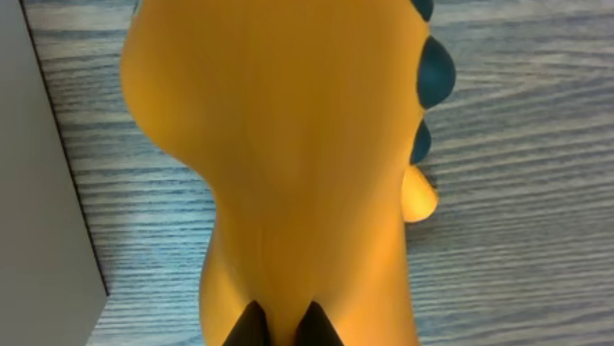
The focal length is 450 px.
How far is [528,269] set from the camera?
0.173 metres

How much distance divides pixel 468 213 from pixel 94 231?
133mm

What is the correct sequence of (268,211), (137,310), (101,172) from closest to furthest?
(268,211) < (101,172) < (137,310)

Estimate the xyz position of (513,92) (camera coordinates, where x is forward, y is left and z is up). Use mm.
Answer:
(144, -65, 25)

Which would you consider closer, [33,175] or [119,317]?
[33,175]

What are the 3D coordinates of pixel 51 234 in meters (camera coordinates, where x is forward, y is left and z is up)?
(0.133, 0.079, -0.019)

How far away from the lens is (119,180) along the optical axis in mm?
149

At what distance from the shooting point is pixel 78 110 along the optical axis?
0.138 m

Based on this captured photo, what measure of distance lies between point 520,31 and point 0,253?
0.157m

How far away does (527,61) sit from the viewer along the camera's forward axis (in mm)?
140

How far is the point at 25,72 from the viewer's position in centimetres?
12.4

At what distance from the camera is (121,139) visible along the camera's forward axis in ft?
0.469

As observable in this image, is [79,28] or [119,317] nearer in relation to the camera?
[79,28]

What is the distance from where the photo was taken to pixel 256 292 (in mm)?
88

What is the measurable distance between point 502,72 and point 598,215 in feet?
0.219

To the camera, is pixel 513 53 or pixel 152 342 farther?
pixel 152 342

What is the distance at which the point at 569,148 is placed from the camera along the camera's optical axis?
0.153 metres

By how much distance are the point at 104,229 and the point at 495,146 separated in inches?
5.41

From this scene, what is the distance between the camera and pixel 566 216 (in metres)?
0.164

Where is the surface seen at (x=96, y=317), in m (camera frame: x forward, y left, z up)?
(0.160, 0.077, -0.053)

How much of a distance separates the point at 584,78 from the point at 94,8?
150mm

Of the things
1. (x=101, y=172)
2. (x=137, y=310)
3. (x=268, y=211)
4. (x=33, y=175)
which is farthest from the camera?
(x=137, y=310)

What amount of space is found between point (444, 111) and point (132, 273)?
0.125 meters
